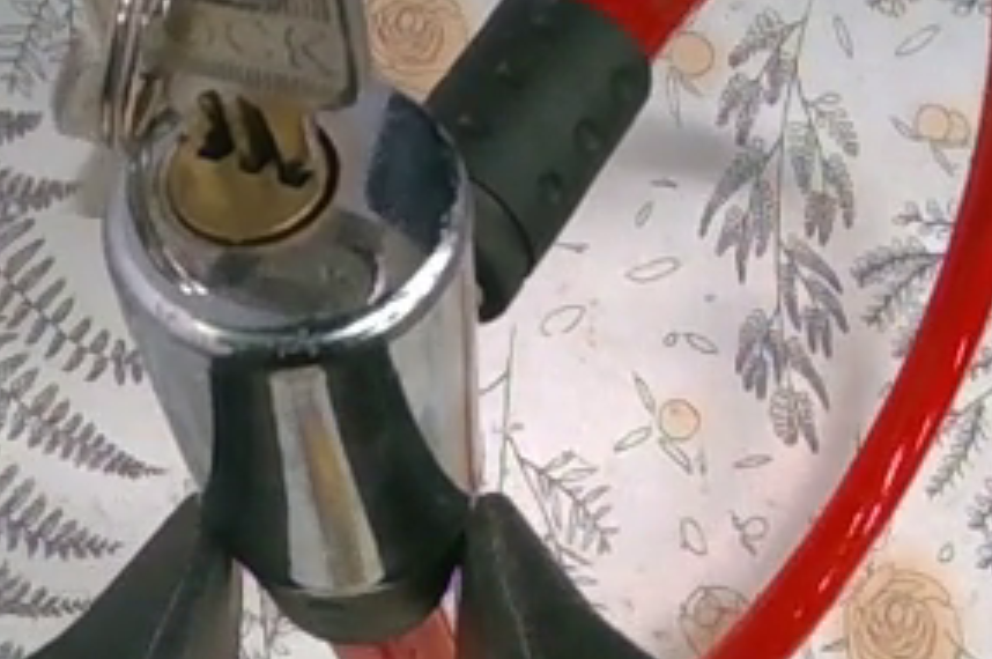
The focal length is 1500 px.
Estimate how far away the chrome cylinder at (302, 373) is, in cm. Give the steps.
Actual size ≈ 2.6 cm
Edges: (157, 394), (473, 350)
Size in the image = √((473 − 157)² + (394 − 350)²) = 319 px
Distance = focal length × actual size ÷ size in the image = 1500 × 2.6 ÷ 319 = 12.2 cm
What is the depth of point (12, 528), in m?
0.309
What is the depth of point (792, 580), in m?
0.301
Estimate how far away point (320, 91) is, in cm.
10.8
